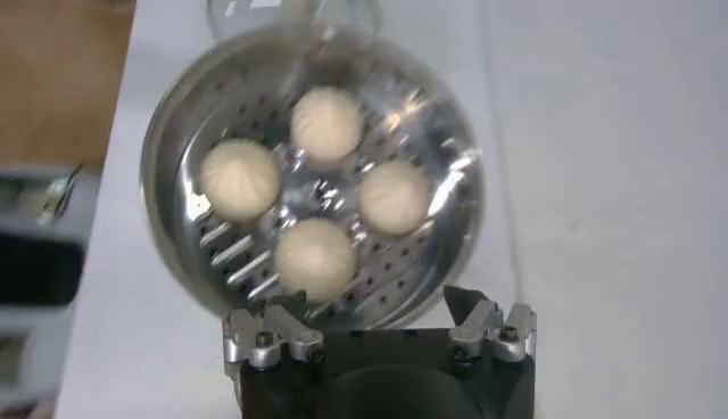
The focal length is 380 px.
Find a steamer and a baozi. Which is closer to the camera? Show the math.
Steamer: pixel (159, 148), depth ≈ 31.9 cm
Baozi: pixel (327, 124), depth ≈ 36.7 cm
Depths: 31.9 < 36.7
Answer: steamer
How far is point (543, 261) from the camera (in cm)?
57.6
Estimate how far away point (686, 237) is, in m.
0.63
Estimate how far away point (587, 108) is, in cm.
67.3
